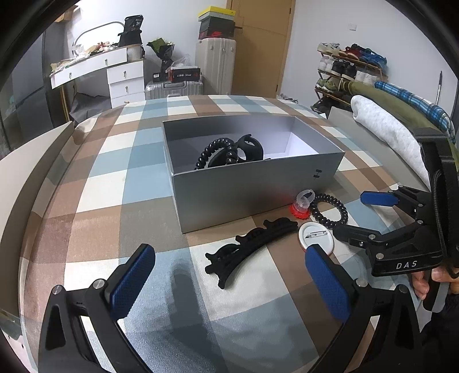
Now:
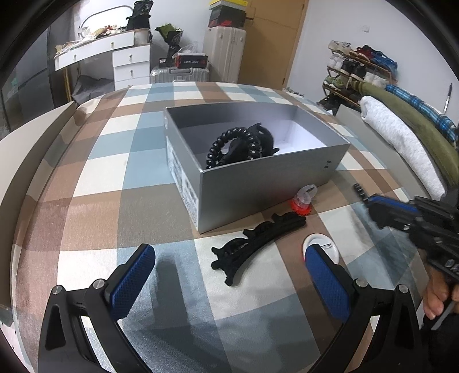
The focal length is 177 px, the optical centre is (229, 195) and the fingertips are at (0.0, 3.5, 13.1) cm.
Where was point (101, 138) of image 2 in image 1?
[100, 156]
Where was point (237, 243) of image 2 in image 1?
[229, 249]
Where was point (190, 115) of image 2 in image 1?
[182, 128]
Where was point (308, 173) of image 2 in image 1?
[298, 179]
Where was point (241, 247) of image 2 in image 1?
[233, 252]
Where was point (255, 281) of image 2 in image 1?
[247, 283]
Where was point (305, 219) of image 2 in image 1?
[296, 224]
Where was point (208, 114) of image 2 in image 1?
[200, 127]
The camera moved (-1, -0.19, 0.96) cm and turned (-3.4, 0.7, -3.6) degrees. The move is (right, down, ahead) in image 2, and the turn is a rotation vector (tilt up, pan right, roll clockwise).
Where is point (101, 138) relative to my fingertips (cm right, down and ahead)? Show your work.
Match in image 1: (100, 156)
Lens distortion: too large to triangulate
Depth ≈ 20.1 cm
Right of the camera ≈ -19.1 cm
Down from the camera ≈ -8.5 cm
From the fingertips = (right, down, depth) - fingertips = (-19.1, -8.5, 20.1) - (0.0, 3.5, 13.1) = (-19.1, -12.0, 7.0) cm
Between the fingers? no
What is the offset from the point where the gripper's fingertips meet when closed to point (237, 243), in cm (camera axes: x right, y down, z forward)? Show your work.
Match in image 1: (229, 249)
Lens distortion: small
Corrected for the turn = (229, 249) rotated by (3.4, -0.7, 3.6) degrees = (224, 238)
Shift in x = 224 - 237 = -13 px
Pixels from centre = 224 - 229 = -5 px
Depth = (focal length × move right - pixels from centre × move ahead) / shift = (177 × (-1) - (-5) × 0.96) / (-13) = (-177 - (-4.8)) / (-13) = -172.2 / (-13) = 13.2 cm
Right of the camera = (x - centre x) × depth / focal length = (237 - 229) × 13.2 / 177 = 0.6 cm
Down from the camera = (y - centre y) × depth / focal length = (243 - 195) × 13.2 / 177 = 3.6 cm
From the fingertips = (right, down, depth) - fingertips = (0.6, 3.6, 13.2) - (0.0, 3.5, 13.1) = (0.6, 0.1, 0.1) cm
Between the fingers? yes
